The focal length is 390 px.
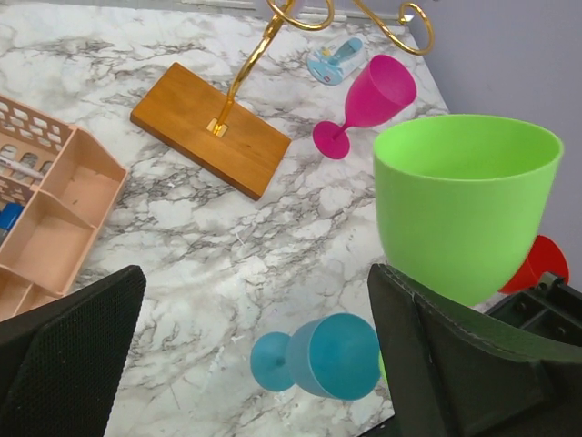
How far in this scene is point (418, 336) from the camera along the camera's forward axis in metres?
0.102

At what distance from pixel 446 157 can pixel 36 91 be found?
51.5 centimetres

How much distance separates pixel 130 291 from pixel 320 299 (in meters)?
0.464

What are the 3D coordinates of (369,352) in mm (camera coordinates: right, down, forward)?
(79, 136, 399)

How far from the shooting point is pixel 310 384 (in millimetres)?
369

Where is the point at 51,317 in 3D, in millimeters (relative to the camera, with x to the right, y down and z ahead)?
(-56, 23, 88)

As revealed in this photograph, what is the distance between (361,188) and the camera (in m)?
0.685

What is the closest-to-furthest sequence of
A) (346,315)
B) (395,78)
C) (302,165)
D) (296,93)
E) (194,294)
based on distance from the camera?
1. (346,315)
2. (194,294)
3. (395,78)
4. (302,165)
5. (296,93)

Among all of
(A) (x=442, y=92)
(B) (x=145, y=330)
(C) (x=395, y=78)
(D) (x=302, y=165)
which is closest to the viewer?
(B) (x=145, y=330)

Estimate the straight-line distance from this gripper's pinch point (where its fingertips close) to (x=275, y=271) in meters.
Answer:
0.413

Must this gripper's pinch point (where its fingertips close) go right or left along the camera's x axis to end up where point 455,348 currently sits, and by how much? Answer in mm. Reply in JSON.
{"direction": "right", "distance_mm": 47}

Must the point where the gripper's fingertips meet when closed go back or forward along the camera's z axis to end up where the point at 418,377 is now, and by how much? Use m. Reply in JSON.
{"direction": "back", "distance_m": 0.047}

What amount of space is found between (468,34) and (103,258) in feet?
2.763

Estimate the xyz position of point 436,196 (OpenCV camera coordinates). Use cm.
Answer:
(6.5, -1.0, 17.9)

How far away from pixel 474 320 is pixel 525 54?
855 mm

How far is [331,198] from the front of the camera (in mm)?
649

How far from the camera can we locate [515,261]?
0.652 ft

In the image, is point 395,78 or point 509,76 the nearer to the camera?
point 395,78

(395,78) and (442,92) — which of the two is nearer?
(395,78)

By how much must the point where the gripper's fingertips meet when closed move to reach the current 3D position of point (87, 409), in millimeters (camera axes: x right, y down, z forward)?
(-40, 30, -49)

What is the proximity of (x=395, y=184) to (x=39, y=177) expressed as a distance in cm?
43.1

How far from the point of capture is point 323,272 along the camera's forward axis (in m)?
0.592

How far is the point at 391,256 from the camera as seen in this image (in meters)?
0.223

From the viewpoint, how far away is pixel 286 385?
50.7 cm

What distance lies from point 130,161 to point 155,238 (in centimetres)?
11.1

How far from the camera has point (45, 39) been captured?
1.724ft
